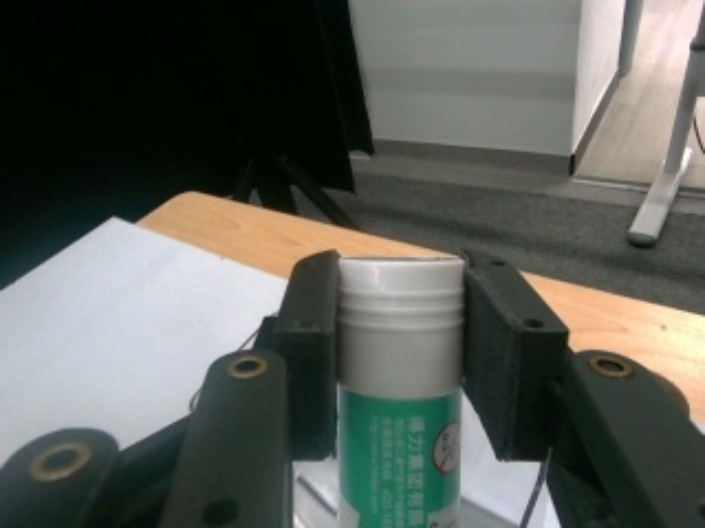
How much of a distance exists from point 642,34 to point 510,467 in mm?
2760

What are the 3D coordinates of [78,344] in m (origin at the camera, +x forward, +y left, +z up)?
(0.393, 0.225, -0.066)

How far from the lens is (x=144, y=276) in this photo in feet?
1.48

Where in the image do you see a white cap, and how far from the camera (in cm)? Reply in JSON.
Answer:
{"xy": [399, 364], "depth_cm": 8.5}

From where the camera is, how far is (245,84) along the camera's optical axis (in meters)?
1.34

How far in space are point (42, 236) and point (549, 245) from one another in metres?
1.22

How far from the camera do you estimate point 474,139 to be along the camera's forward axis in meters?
1.64

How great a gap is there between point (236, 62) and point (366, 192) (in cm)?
62.6

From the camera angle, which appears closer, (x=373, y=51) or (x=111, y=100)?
(x=111, y=100)

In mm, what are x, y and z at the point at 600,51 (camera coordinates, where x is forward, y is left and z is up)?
(1528, -800, 687)

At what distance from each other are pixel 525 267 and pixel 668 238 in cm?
37.5

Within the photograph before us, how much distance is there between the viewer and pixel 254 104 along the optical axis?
4.523 ft

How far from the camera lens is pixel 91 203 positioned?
3.507ft

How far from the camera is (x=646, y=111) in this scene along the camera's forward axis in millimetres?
1732

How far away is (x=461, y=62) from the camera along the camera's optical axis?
1.48 metres

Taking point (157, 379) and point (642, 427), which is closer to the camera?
point (642, 427)

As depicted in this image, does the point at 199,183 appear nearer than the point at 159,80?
No

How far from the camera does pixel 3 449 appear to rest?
0.32 metres
